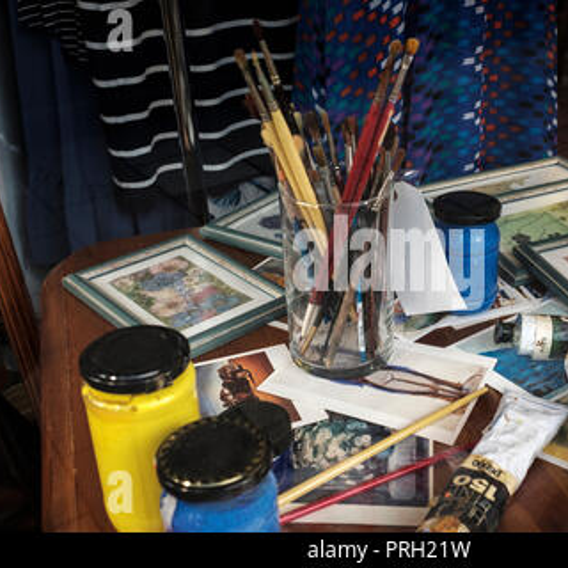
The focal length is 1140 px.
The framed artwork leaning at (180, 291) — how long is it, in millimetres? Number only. 205
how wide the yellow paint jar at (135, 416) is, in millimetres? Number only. 75
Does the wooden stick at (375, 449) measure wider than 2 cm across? No.
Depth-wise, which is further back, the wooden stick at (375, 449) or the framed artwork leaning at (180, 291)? framed artwork leaning
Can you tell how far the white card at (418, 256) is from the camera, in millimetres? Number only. 998
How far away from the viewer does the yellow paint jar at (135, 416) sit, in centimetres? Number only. 76.6
